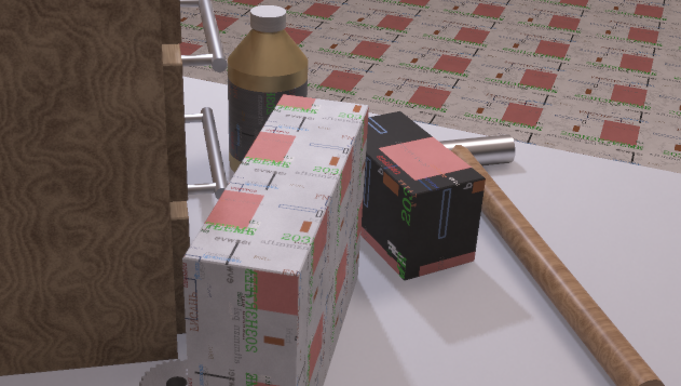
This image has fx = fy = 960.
> So how far away from us is the box at pixel (275, 276) in this picture?
19.1in.
> Judging by depth only, is the spot at (375, 308) nearer to the viewer than the spot at (595, 216)?
Yes.
> In the actual world, the box at pixel (275, 276) is how far from the spot at (375, 308)?
8.9in.
> camera distance: the bottle at pixel (261, 78) less than the spot at (500, 85)?
Yes.
> Tell me the distance between the bottle at pixel (261, 78) and the spot at (139, 383).
11.7in.
